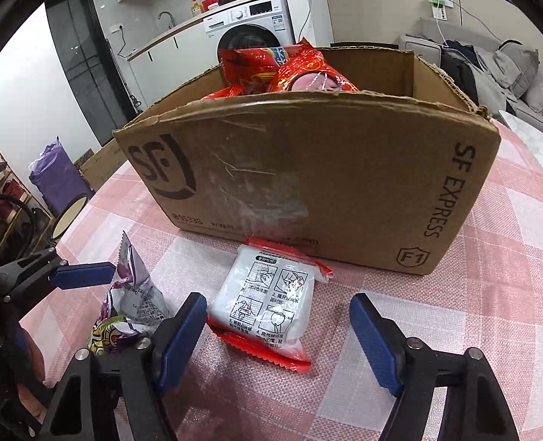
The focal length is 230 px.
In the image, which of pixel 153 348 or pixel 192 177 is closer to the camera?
pixel 153 348

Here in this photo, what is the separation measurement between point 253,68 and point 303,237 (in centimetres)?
11.7

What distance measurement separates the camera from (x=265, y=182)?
11.2 cm

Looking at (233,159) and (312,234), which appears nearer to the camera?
(233,159)

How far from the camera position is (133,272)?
4.23 inches

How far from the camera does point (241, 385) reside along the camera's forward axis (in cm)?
10.5

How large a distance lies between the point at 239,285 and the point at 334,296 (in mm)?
57

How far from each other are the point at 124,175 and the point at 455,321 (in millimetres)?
441

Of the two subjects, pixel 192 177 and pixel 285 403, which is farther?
pixel 192 177

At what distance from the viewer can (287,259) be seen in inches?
4.96

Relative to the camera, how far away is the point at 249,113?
0.084m

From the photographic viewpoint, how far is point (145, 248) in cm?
19.3

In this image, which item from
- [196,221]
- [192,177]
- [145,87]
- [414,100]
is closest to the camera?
[414,100]

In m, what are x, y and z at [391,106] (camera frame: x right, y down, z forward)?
(0.038, -0.038, 0.061)

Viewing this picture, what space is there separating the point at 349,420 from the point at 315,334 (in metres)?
0.055

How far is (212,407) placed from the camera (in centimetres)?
9.7

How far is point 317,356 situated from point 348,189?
0.291 ft

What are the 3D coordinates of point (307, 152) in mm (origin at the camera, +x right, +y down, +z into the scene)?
(14, -27, 90)

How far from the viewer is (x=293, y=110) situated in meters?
0.077

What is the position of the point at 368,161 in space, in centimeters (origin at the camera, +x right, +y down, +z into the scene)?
(3.7, -2.3, 8.1)

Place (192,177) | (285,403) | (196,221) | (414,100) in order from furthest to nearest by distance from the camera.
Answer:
(196,221) → (192,177) → (285,403) → (414,100)

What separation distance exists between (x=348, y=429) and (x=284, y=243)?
0.119m

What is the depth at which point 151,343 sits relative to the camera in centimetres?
6.8
